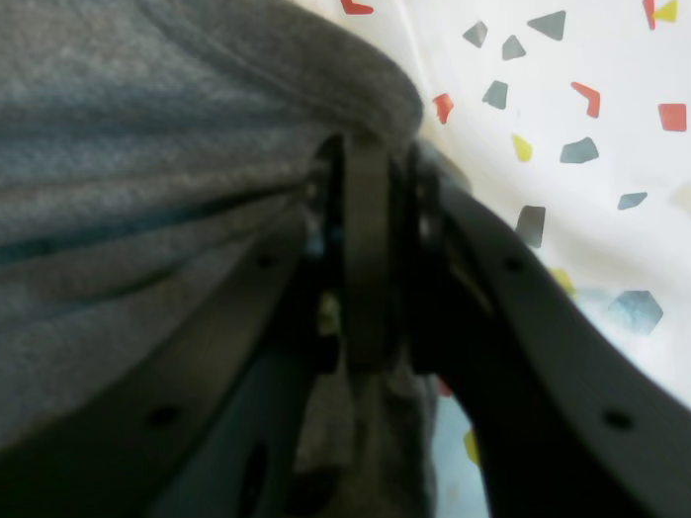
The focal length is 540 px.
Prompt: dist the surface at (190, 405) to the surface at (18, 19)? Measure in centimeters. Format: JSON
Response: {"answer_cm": 12.1}

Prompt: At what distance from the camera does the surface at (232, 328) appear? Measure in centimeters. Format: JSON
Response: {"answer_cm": 7.3}

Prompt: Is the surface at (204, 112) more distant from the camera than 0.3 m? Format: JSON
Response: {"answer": false}

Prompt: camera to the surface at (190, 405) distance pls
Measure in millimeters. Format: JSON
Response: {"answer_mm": 61}

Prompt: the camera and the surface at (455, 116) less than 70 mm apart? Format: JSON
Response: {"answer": false}

